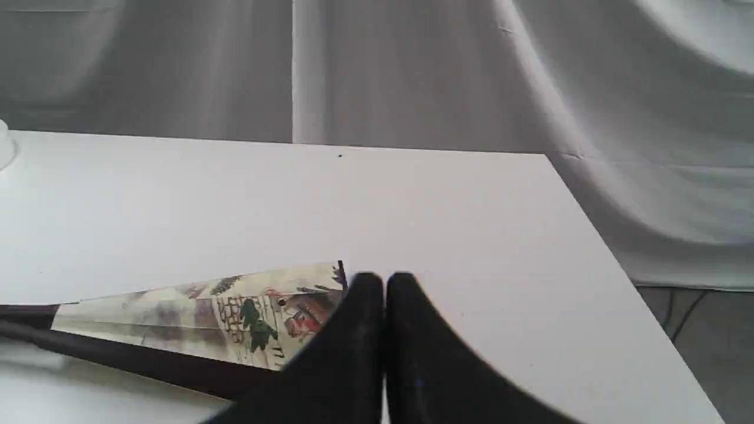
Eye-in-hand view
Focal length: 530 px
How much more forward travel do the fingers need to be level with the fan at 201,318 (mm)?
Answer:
214 millimeters
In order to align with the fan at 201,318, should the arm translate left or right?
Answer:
left
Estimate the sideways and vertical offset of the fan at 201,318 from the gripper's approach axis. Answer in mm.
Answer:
124 millimeters left / 143 millimeters down
